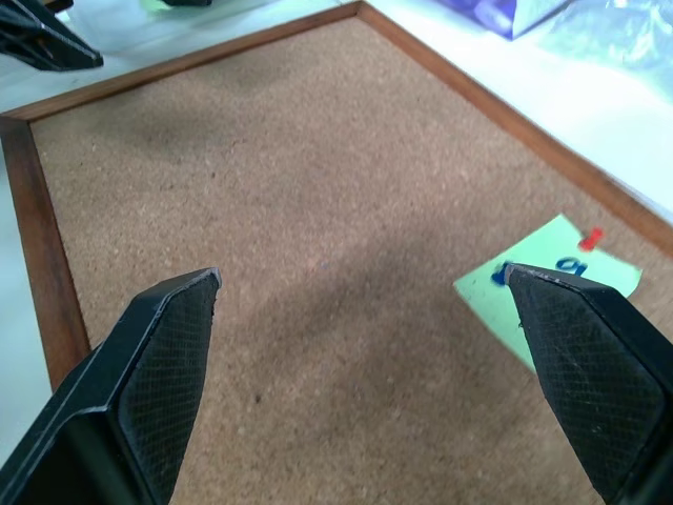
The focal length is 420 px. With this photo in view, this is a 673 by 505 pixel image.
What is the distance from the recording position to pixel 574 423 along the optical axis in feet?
0.247

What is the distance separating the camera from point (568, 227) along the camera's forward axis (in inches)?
8.32

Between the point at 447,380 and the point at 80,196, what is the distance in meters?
0.224

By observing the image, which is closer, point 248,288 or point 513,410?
point 513,410

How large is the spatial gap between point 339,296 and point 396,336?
0.033m

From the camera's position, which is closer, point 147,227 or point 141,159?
point 147,227

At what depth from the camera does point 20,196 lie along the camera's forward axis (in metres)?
0.238

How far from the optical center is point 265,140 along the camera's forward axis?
0.856 ft

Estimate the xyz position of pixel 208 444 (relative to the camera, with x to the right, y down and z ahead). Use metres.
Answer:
(-0.048, 0.075, 0.161)

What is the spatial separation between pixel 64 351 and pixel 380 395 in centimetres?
14.3

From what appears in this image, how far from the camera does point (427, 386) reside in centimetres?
17.0

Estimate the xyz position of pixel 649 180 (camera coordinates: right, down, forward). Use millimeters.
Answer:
(189, -43, 243)

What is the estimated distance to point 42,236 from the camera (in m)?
0.223

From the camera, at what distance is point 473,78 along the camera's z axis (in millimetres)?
308

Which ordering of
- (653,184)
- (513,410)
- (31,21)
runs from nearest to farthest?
(513,410) → (31,21) → (653,184)

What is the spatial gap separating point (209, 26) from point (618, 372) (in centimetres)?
40.8

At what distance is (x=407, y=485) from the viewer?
0.150 meters

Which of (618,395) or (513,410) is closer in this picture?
(618,395)

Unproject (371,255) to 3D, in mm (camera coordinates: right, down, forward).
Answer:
(20, 1, 209)

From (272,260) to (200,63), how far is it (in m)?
0.191

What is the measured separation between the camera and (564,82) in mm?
301

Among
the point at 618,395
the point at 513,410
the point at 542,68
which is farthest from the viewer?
the point at 542,68

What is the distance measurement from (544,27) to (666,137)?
0.143 m
